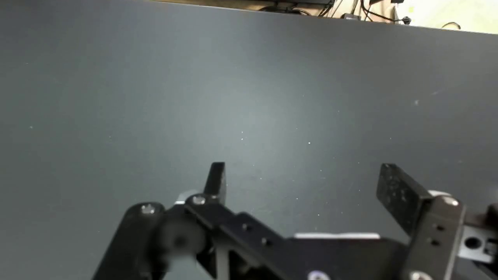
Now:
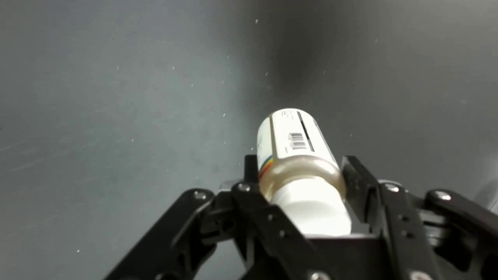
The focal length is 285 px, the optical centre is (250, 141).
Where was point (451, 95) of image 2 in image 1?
[450, 159]
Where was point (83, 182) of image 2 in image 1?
hidden
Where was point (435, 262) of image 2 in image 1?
on the gripper
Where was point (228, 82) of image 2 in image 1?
[297, 179]
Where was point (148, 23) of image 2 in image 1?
[242, 156]
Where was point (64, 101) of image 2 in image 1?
hidden
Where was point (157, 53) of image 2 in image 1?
[250, 172]
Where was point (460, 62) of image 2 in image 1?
[453, 138]
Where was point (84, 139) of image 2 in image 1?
hidden
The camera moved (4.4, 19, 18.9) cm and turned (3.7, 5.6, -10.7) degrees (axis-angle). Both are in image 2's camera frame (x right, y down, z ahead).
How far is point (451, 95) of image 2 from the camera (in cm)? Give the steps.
In image 1: (450, 159)
Lens distortion: small
Without the rotation = (450, 159) rotated by (-3.7, -5.6, 10.7) degrees = (405, 208)
Disparity in y = 208 - 95 = 113 px
Pixels from centre = 208 - 141 = 67 px
Depth = (focal length × move down - pixels from centre × move ahead) / disparity = (285 × 19 - 67 × 18.9) / 113 = (5415 - 1266.3) / 113 = 4148.7 / 113 = 36.7 cm
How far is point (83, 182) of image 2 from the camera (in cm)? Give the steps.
In image 1: hidden, so can't triangulate
Depth ≈ 37.4 cm
